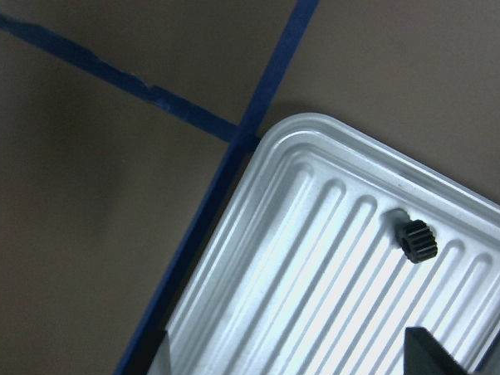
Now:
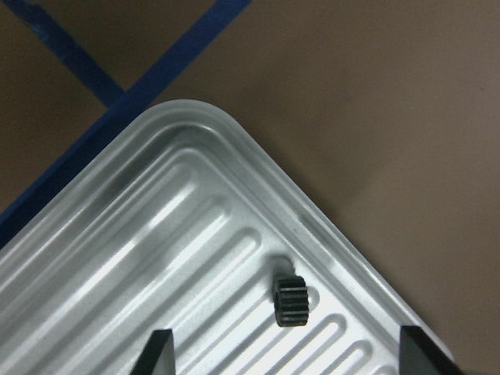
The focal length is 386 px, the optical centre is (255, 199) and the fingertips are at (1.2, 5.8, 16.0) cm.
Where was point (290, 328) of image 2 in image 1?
[419, 263]
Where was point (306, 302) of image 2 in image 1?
[432, 238]
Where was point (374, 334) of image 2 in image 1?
[489, 246]
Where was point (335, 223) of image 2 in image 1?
[430, 166]
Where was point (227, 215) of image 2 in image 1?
[344, 191]
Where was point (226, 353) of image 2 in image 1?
[375, 297]
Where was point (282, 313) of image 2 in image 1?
[416, 252]
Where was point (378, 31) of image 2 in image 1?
out of view
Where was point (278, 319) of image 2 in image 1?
[412, 258]
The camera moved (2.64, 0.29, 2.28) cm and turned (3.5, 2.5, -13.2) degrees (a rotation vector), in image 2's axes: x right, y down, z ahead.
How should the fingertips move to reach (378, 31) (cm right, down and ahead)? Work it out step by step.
In image 1: out of view, so can't triangulate
Depth by eye ~ 17.2 cm
Right of the camera = (x - centre x) * depth / focal length = (378 - 255) * 17.2 / 386 = 5.5 cm
Down from the camera = (y - centre y) * depth / focal length = (31 - 199) * 17.2 / 386 = -7.5 cm
Offset = (right, down, depth) - fingertips = (5.5, -7.5, 17.2) - (1.2, 5.8, 16.0) = (4.3, -13.3, 1.2) cm
If I closed now, would that point be between the fingertips? no
